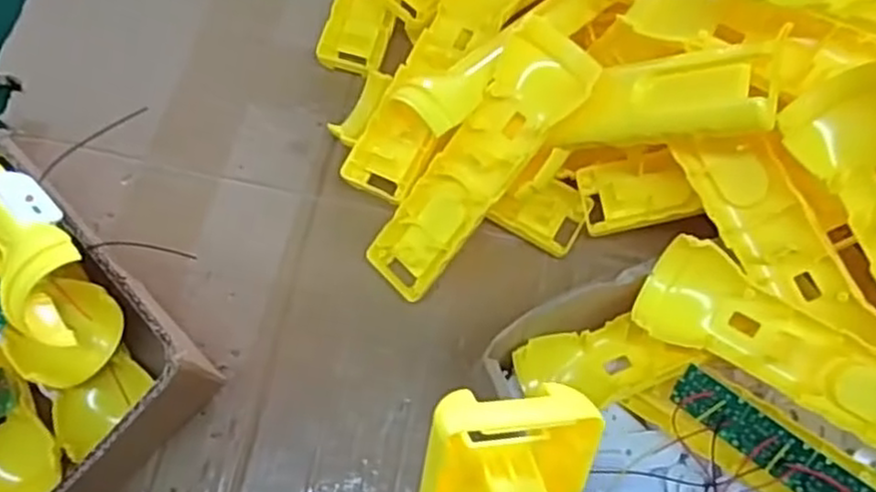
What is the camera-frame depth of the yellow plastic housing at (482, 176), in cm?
40.3
